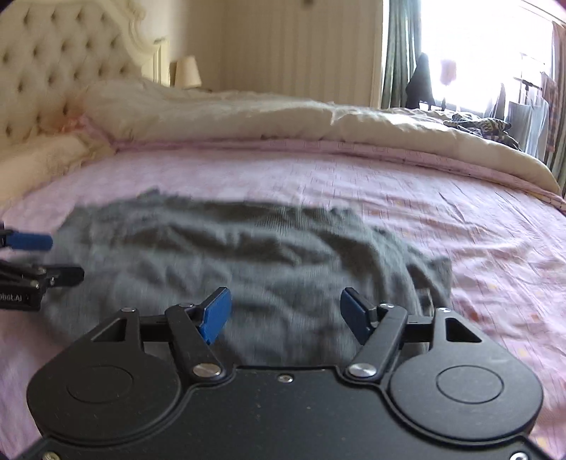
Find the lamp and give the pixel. (188, 73)
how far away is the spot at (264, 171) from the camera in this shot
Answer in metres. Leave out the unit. 0.460
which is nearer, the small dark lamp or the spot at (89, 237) not in view
